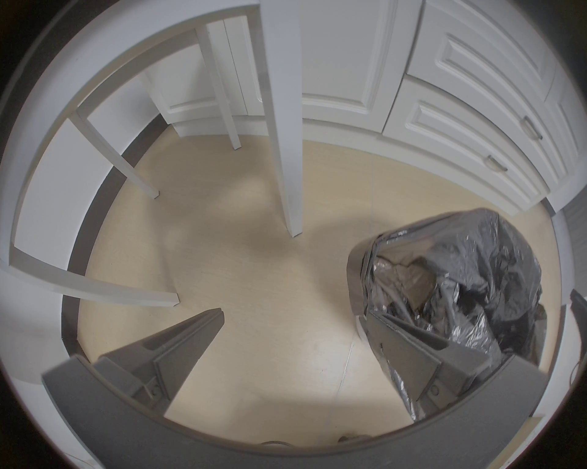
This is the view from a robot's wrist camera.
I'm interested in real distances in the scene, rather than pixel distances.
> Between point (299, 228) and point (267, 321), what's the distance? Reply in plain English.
Point (299, 228) and point (267, 321) are 202 mm apart.
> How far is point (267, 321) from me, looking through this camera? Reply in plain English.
Point (267, 321) lies at roughly 293 mm from the camera.
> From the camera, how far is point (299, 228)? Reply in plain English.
In this image, the depth of point (299, 228) is roughly 328 mm.
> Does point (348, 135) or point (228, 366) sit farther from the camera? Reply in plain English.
Of the pair point (348, 135) and point (228, 366), the one farther out is point (348, 135).
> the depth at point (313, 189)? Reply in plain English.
Along the camera's viewing axis, point (313, 189) is 401 mm out.
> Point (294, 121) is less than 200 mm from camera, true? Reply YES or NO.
YES.
